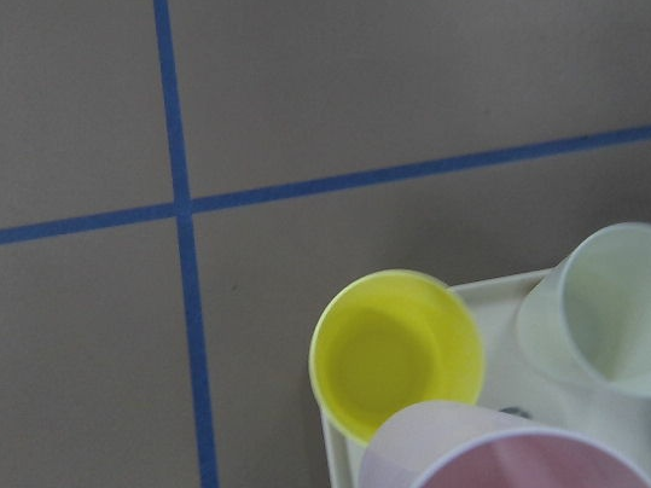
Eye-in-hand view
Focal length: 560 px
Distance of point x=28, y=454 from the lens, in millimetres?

310

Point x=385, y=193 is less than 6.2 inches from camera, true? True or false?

False

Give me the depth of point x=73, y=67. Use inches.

14.8

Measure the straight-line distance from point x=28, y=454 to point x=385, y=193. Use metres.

0.255

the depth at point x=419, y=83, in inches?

14.9

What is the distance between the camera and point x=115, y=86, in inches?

14.7

